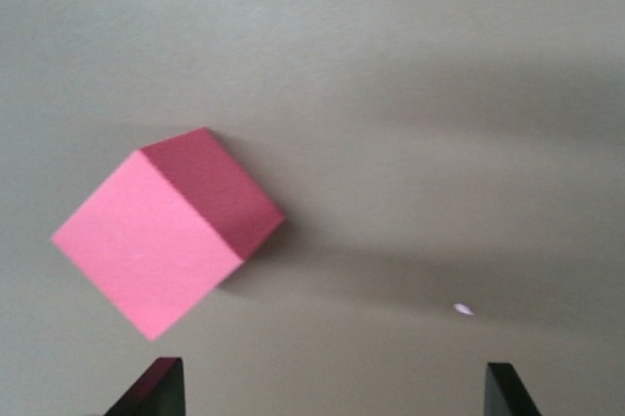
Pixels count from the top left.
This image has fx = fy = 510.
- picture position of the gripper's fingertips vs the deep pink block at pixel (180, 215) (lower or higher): Lower.
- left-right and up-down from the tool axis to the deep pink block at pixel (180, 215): Left: 0.062 metres; up: 0.051 metres.
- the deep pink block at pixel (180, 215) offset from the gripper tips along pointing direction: 0.039 metres.
